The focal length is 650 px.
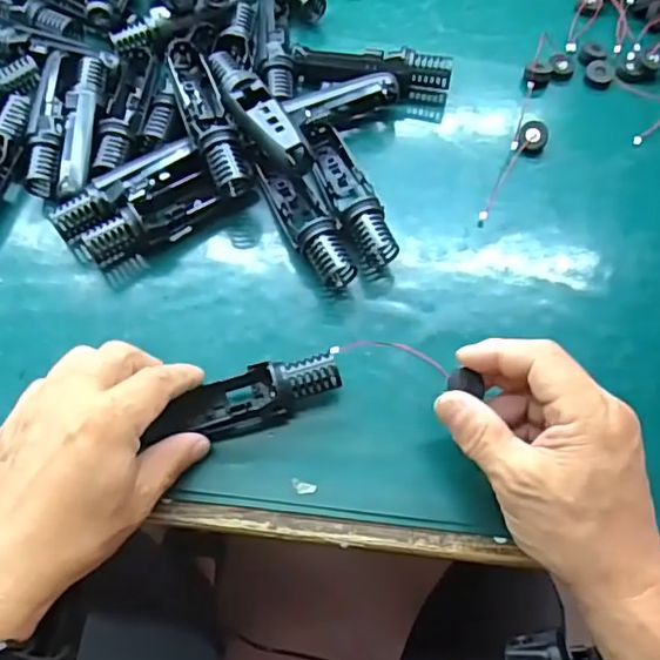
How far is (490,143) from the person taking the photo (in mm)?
480

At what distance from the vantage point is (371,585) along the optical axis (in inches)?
38.18

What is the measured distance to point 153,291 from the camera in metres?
0.44

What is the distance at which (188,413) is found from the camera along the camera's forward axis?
1.257 feet

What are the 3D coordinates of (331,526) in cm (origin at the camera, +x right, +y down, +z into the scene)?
(0.1, 11.0, 36.7)

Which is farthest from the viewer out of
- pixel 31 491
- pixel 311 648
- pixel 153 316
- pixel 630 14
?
pixel 311 648

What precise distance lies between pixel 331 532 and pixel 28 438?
16.6 centimetres

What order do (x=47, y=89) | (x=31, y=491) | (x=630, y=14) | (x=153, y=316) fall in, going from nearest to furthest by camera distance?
(x=31, y=491)
(x=153, y=316)
(x=47, y=89)
(x=630, y=14)

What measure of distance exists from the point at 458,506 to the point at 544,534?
0.07m

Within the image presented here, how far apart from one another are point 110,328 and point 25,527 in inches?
6.32

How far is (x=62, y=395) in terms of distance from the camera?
0.32m

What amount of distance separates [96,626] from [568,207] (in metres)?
0.50

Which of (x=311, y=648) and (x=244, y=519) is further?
(x=311, y=648)

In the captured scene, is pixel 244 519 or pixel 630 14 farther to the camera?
pixel 630 14

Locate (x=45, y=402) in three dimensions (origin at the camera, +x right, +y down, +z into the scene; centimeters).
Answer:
(-14.2, 3.6, 32.5)

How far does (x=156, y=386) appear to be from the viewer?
0.34 meters

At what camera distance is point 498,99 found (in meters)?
0.50

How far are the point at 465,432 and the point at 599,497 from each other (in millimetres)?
68

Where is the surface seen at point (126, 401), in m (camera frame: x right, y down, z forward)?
(-0.099, 0.035, 0.317)

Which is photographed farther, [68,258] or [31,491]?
[68,258]

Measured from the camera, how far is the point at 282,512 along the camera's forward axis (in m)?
0.37

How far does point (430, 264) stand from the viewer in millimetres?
439

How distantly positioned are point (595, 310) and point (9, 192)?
41.2cm
